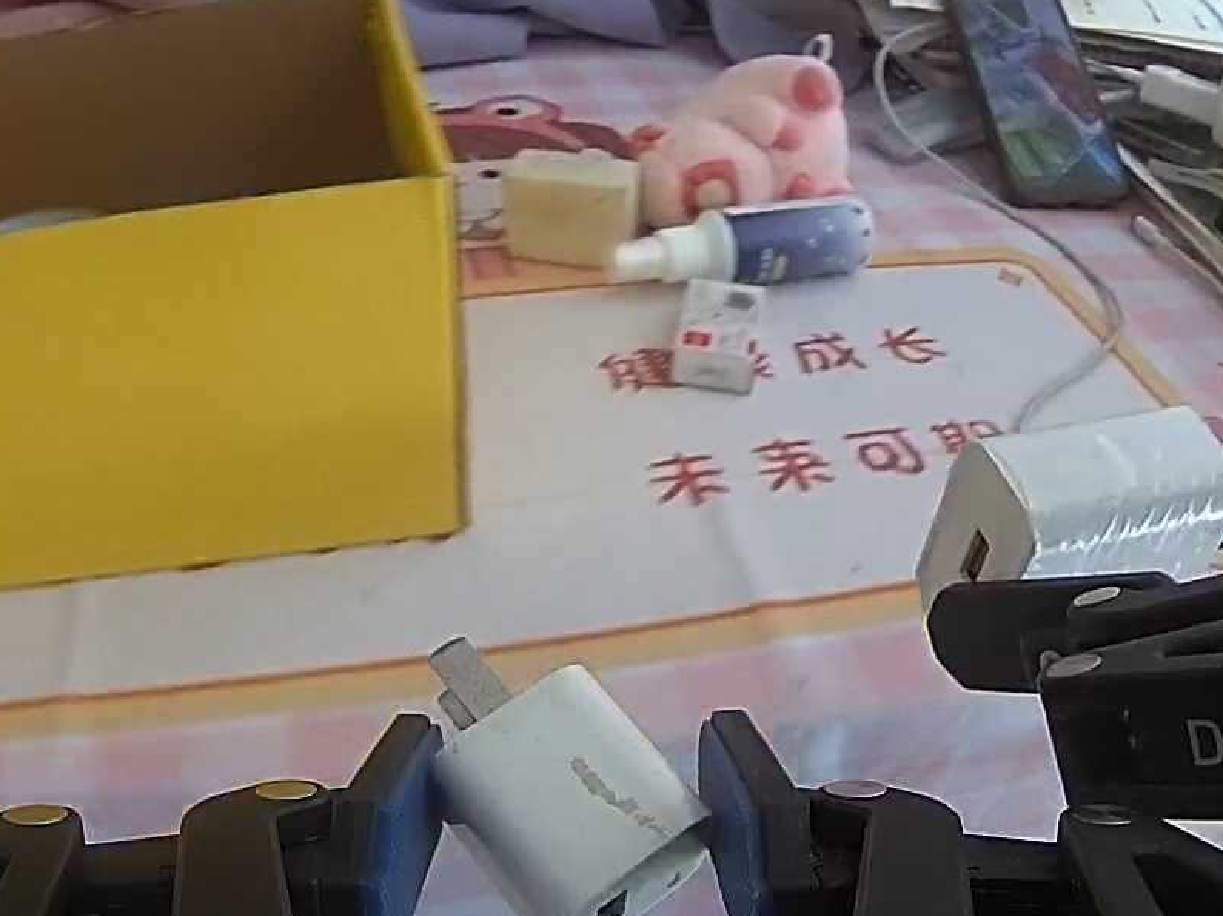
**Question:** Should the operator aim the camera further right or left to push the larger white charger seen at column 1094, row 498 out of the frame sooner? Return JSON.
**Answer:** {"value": "left"}

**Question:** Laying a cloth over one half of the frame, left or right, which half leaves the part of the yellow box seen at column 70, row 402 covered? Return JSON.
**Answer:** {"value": "left"}

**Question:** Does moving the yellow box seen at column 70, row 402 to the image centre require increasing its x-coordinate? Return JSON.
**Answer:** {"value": "yes"}

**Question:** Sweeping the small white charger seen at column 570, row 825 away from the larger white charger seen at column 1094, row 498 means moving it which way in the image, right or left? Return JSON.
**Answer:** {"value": "left"}

